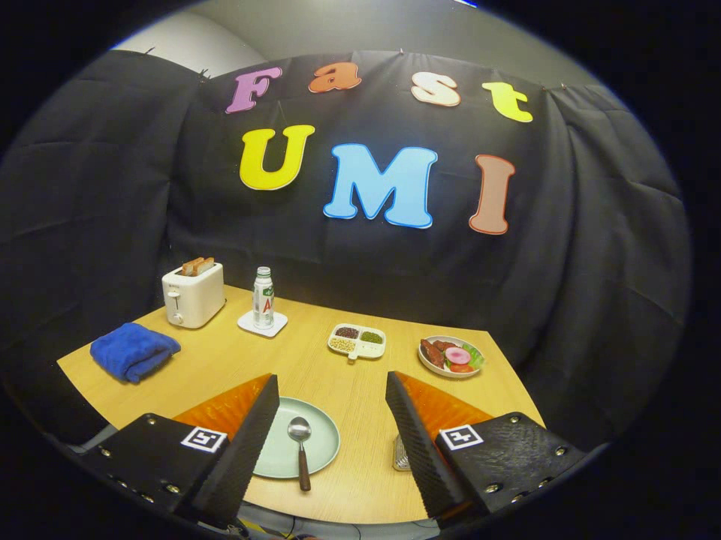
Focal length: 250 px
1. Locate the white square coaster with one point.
(276, 322)
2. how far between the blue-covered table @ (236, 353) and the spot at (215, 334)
no blue-covered table in view
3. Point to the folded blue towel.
(134, 350)
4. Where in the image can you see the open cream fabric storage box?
no open cream fabric storage box in view
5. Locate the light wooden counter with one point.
(323, 367)
